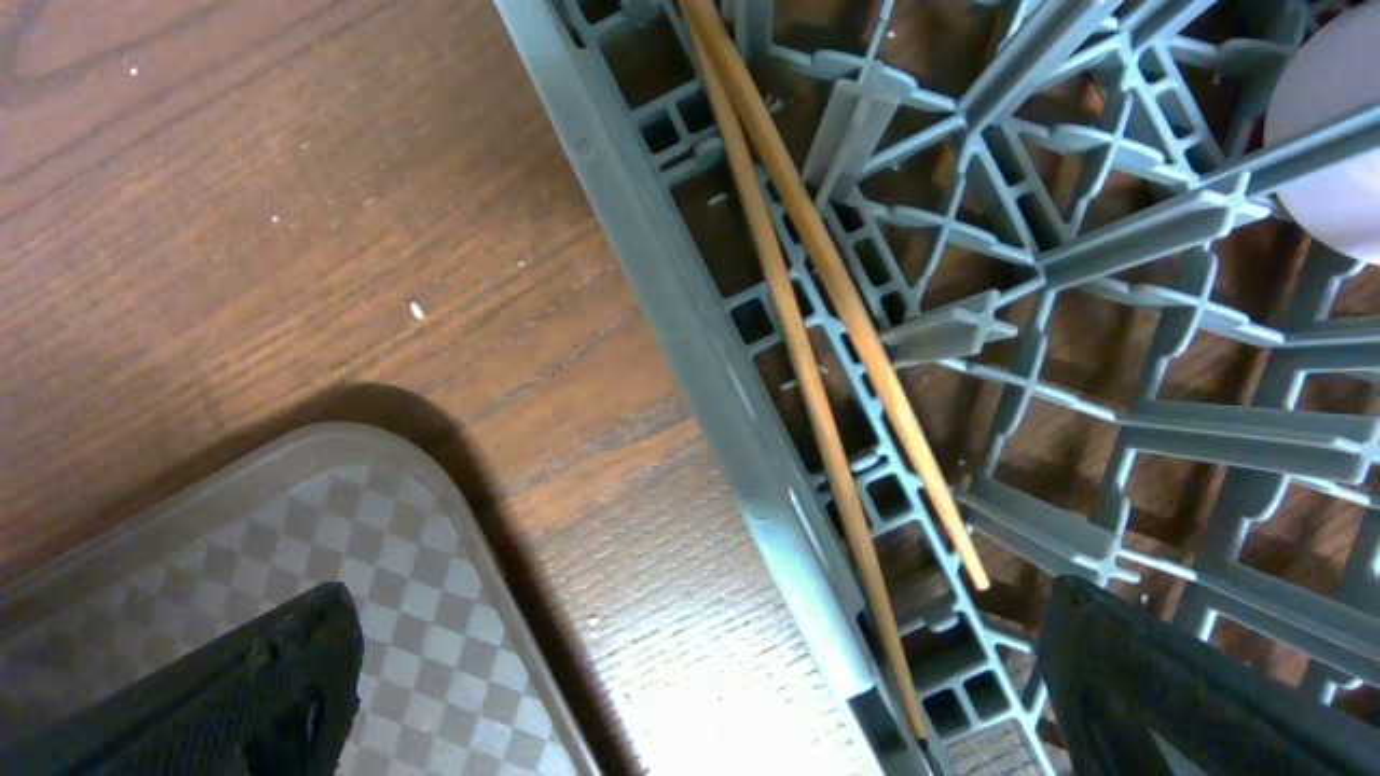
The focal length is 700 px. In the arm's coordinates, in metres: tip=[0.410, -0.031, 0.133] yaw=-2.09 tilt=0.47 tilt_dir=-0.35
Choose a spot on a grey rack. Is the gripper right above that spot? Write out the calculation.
Grey rack: at (1066, 35)
Where the gripper would land: (723, 503)
Offset right in the image ~ 0.080 m
Offset up in the image ~ 0.117 m
Image right, in the arm's axes = (cos(yaw), sin(yaw)) = (cos(-2.09), sin(-2.09)) = (-0.496, -0.868)
Image up, in the arm's axes = (-sin(yaw), cos(yaw)) = (0.868, -0.496)
Move = offset right * image right + offset up * image up = 0.080 * (-0.496, -0.868) + 0.117 * (0.868, -0.496) = (0.062, -0.127) m
Target = tip + move = (0.410, -0.031) + (0.062, -0.127) = (0.472, -0.158) m
Length of the move = sqrt(0.062**2 + (-0.127)**2) = 0.141 m
Lined up (within 0.02 m)? 0.141 >= 0.02, so no
